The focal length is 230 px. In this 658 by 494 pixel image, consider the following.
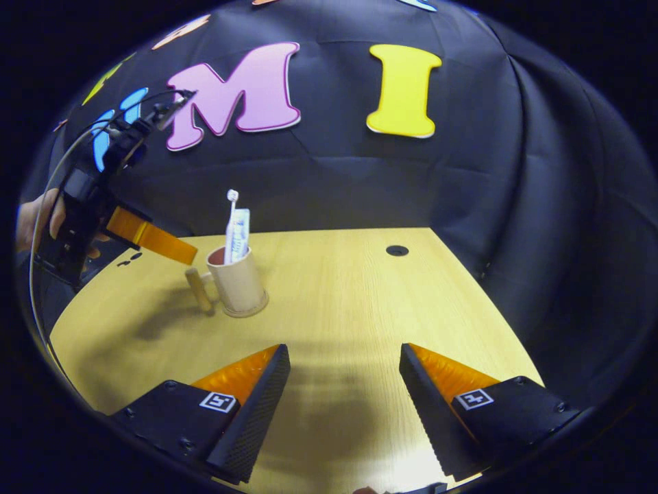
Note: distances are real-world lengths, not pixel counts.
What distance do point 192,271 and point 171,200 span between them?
44.2 cm

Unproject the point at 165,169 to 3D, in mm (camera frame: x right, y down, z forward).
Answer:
(-474, -257, 466)

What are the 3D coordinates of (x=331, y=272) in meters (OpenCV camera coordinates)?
(0.005, 0.060, 0.452)

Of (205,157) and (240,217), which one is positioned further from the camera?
(205,157)

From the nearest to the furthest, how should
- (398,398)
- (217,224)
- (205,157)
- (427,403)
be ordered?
(427,403) → (398,398) → (205,157) → (217,224)

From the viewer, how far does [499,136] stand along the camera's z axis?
380 millimetres

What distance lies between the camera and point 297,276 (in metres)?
0.444

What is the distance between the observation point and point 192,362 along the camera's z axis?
0.238 metres

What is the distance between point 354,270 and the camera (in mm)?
451

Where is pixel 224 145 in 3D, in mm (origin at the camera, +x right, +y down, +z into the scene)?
(-261, -283, 447)

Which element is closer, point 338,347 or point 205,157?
point 338,347

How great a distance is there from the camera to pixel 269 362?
0.379ft

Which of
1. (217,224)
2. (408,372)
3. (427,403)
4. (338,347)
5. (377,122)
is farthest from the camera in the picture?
(217,224)

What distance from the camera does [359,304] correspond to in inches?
13.93

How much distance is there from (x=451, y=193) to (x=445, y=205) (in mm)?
46

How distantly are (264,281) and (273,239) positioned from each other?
0.211m

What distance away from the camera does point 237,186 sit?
0.536 metres

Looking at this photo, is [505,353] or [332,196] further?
[332,196]

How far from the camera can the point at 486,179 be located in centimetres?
46.7

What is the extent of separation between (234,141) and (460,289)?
2.022 ft

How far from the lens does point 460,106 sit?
0.358 metres

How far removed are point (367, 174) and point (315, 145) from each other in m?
0.152

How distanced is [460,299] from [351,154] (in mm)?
425
